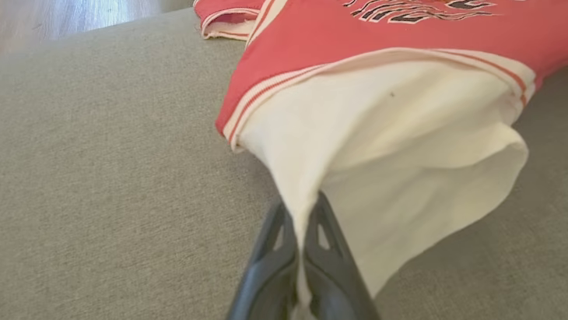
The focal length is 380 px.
Where in the image do you see the white sleeve, and how far from the camera (in cm)? Return JSON.

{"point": [391, 159], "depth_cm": 12.4}

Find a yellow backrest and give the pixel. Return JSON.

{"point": null}

Please estimate how far pixel (168, 36) lies from pixel (412, 218). (Unit: cm) Return JSON.

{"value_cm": 28.3}

